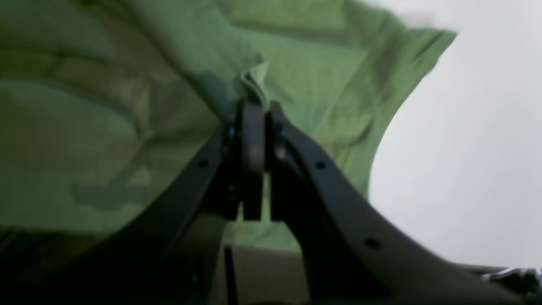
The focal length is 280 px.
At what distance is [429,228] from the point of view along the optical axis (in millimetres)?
300

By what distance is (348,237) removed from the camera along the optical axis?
0.192 ft

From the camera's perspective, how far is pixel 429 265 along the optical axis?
2.13 inches

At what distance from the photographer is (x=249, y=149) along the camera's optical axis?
0.089 metres

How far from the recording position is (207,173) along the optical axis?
3.09 inches

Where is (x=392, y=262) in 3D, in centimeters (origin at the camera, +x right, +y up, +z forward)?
(2.3, -2.1, 5.4)

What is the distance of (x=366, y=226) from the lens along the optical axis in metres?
0.062

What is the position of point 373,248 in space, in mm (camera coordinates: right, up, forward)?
(20, -19, 57)

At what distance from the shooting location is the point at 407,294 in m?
0.047

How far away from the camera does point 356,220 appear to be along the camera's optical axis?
0.064 m

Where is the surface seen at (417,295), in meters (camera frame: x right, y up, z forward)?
(0.024, -0.024, 0.047)

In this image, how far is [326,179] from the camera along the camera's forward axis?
0.076 metres
